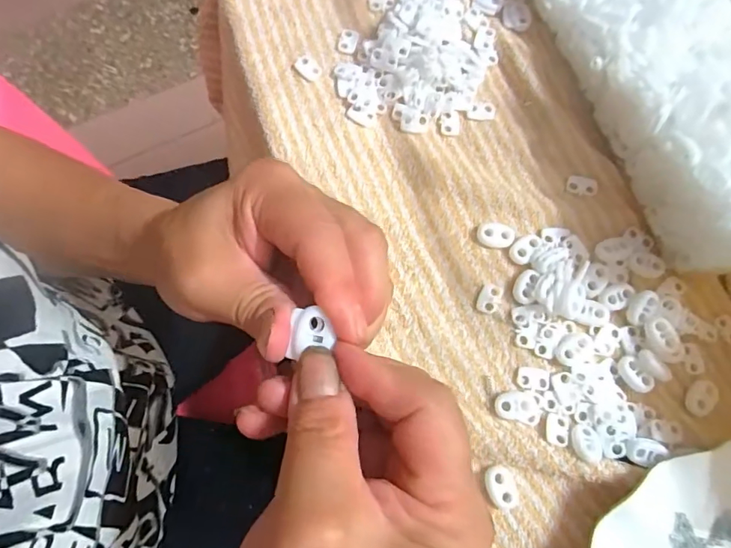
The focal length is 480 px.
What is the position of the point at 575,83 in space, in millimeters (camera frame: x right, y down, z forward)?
(141, -128, 321)

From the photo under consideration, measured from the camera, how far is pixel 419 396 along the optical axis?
5.85 inches

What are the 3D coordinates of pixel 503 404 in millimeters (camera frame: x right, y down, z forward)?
(79, 74, 273)

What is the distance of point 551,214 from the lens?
0.997 ft

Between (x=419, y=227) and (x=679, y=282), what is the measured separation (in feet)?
0.541

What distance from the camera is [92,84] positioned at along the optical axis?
87.8 centimetres

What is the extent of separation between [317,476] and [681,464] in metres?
0.220

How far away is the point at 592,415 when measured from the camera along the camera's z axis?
0.274m

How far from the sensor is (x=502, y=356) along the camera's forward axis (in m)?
0.285

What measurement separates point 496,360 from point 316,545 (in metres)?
0.185

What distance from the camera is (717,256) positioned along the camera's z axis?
0.839ft

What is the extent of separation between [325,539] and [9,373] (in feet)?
0.458

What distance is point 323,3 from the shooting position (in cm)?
34.1

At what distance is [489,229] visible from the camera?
29.7 cm

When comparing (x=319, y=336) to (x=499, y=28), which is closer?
(x=319, y=336)

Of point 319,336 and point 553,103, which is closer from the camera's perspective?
point 319,336

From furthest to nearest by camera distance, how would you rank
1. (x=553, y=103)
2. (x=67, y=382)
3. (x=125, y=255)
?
(x=553, y=103)
(x=125, y=255)
(x=67, y=382)

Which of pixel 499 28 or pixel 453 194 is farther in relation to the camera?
pixel 499 28

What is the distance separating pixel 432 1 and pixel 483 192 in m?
0.144

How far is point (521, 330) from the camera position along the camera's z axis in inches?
11.22

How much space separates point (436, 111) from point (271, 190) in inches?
6.92

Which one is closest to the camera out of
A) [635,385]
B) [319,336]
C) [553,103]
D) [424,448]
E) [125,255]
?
[424,448]

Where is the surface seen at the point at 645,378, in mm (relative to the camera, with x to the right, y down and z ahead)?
(161, 60, 275)
